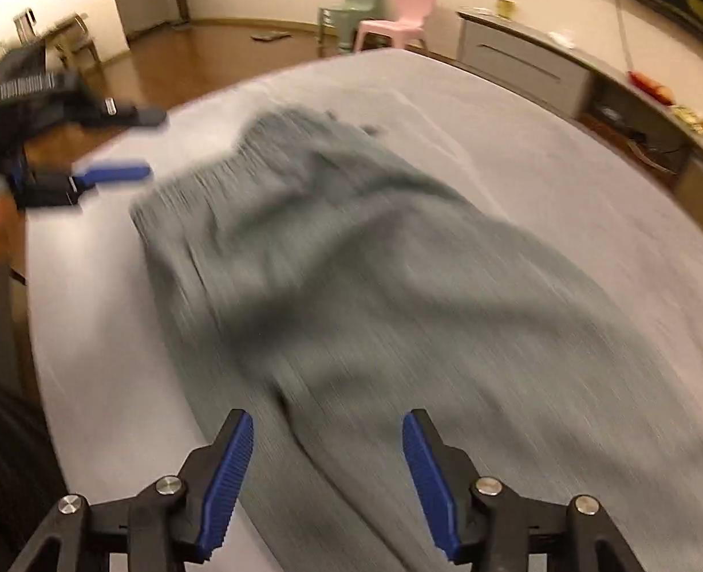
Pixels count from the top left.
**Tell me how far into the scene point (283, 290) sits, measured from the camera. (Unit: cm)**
~21.6 centimetres.

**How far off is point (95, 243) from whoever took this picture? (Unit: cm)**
~28.9 centimetres.

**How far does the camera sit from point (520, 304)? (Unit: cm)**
~22.6 centimetres.

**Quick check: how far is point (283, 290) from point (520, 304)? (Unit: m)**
~0.159 metres.

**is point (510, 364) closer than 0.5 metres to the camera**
Yes.

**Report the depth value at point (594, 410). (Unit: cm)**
~18.9 centimetres.

